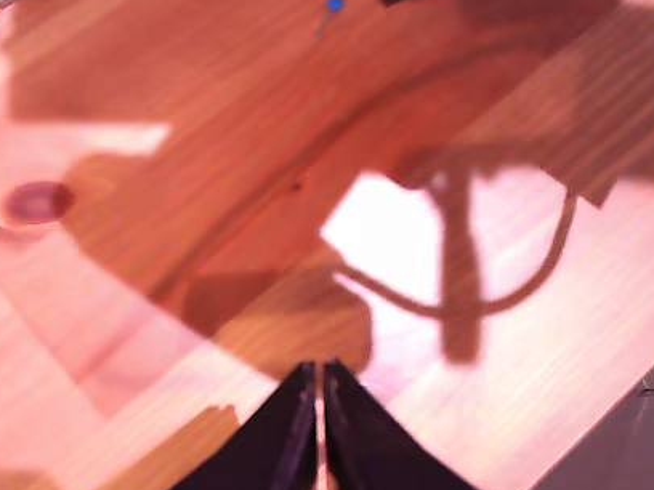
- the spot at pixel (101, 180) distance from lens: 187 mm
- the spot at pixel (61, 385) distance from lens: 178 mm
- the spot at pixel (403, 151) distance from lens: 205 mm
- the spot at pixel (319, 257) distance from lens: 195 mm
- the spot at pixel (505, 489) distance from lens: 197 mm
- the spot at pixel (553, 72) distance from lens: 217 mm
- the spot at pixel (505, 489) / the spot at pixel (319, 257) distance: 79 mm
